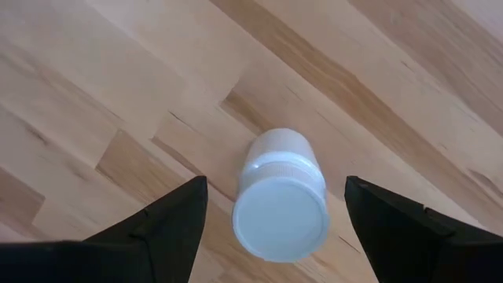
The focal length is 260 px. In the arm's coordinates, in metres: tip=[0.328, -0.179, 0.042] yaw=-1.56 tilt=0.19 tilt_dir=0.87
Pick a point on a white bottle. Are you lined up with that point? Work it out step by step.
White bottle: at (280, 215)
Where the gripper would land: (280, 185)
Error right in the picture ≈ 0.001 m
Error up in the picture ≈ -0.004 m
Picture right, in the arm's axes = (cos(yaw), sin(yaw)) = (cos(-1.56), sin(-1.56)) = (0.011, -1.000)
Picture up, in the arm's axes = (-sin(yaw), cos(yaw)) = (1.000, 0.011)
Move = error right · picture right + error up · picture up = 0.001 · (0.011, -1.000) + (-0.004) · (1.000, 0.011) = (-0.004, -0.001) m
New position = tip + move = (0.328, -0.179) + (-0.004, -0.001) = (0.324, -0.180) m
Length of the move = √((-0.004)² + (-0.001)²) = 0.004 m
Lined up (within 0.02 m)? 0.004 < 0.02, so yes
